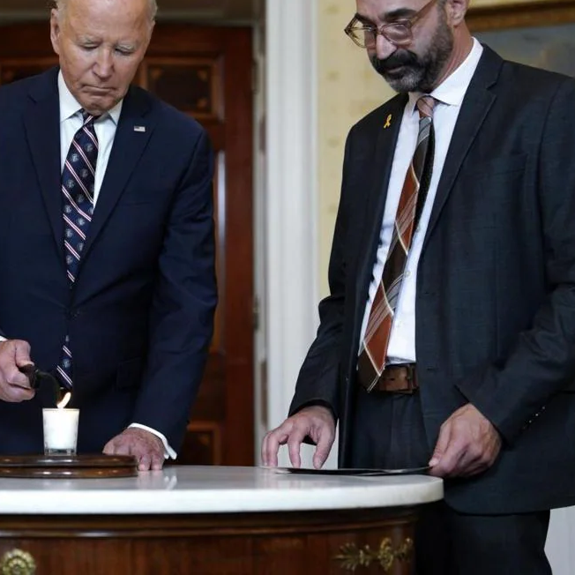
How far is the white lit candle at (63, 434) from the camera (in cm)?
283.4
